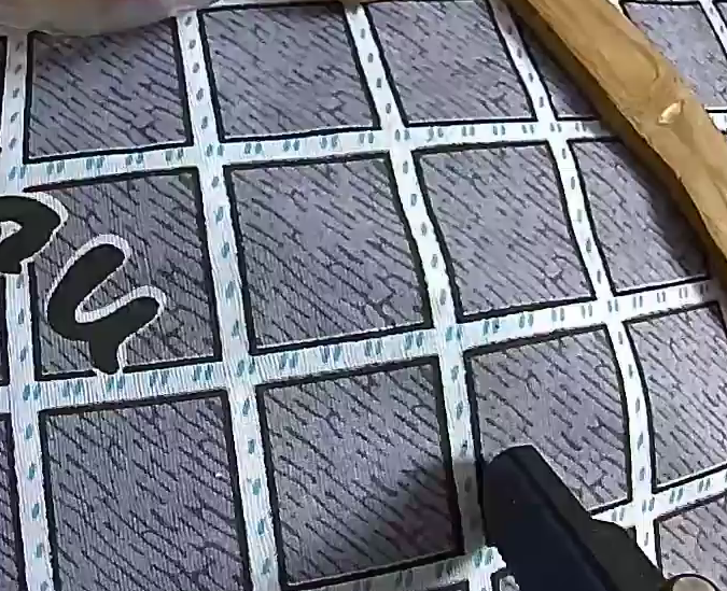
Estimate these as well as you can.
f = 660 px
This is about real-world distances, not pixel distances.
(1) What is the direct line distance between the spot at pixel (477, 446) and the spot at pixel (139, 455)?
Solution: 62 millimetres
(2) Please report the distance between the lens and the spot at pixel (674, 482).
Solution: 131 millimetres
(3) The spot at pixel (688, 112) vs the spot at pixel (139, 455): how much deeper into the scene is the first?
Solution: 42 millimetres
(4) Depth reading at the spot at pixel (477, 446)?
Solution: 124 millimetres
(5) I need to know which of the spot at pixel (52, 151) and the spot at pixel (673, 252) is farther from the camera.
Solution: The spot at pixel (673, 252)
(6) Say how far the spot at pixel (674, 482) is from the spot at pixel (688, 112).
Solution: 88 millimetres
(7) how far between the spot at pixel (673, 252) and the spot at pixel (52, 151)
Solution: 141 millimetres
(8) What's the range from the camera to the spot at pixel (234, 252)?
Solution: 123 millimetres
